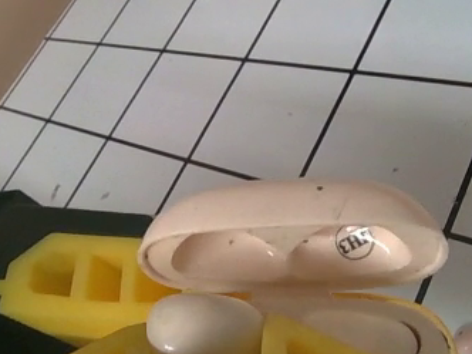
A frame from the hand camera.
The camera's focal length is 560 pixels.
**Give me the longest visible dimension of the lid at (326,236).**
2.0 in

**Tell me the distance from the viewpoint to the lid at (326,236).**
3.9 in

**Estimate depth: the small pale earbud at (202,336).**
3.1 in

